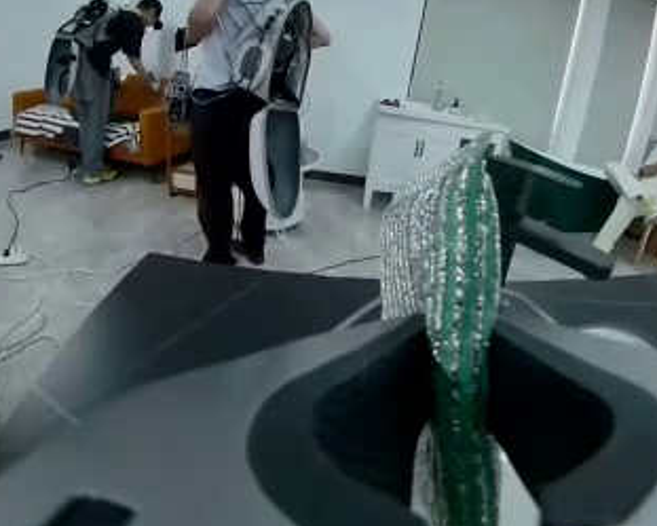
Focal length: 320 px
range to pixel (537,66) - 2.0 metres
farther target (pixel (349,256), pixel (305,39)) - pixel (349,256)
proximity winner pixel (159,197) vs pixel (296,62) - pixel (296,62)
